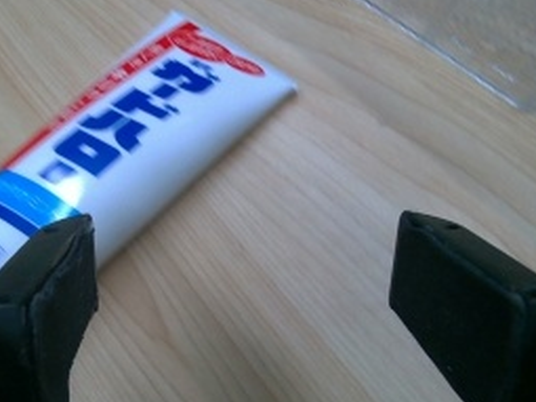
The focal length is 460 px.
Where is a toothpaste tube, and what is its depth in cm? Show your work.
Pixel: (108, 154)
Opposite edges: (23, 148), (115, 249)
Size in the image = √((115 − 23)² + (249 − 148)²) = 137 px
Physical size ≈ 4.7 cm
Depth = focal length × physical size ÷ size in the image = 460 × 4.7 ÷ 137 = 15.8 cm
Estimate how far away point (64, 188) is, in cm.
14.7
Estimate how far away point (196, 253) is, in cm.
15.7
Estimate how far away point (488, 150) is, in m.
0.168
